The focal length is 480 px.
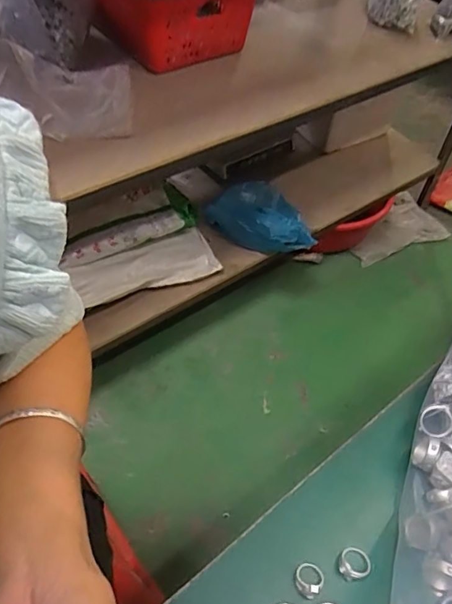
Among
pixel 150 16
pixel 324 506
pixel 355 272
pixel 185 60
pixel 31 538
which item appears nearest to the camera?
pixel 31 538

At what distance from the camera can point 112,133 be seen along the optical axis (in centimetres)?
86.3

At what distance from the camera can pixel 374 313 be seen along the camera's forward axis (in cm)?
137.3

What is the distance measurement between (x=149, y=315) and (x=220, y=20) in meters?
0.662

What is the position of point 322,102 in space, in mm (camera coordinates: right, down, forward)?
(188, -384, 953)

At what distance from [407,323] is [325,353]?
0.267 m

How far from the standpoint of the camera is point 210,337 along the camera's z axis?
4.260ft

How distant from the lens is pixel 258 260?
47.78 inches

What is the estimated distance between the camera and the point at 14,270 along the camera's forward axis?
23.5 centimetres

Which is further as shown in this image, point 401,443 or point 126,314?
point 126,314

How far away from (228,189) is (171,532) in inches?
33.65

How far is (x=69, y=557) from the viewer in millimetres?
240

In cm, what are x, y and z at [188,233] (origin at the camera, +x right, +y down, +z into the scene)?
(-9.3, -17.0, 122.2)

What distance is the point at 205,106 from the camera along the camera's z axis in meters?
1.008

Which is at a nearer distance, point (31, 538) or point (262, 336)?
point (31, 538)

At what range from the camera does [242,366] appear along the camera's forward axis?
48.43 inches

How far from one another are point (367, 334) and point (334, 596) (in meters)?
1.058

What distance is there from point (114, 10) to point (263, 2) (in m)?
0.427

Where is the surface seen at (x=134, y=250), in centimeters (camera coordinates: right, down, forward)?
(-21.0, -11.5, 111.5)

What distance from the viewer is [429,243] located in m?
1.527

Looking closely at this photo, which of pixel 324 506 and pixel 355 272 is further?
pixel 355 272

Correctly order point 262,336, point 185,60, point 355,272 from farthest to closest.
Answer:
1. point 355,272
2. point 262,336
3. point 185,60

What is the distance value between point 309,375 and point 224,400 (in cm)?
23.2
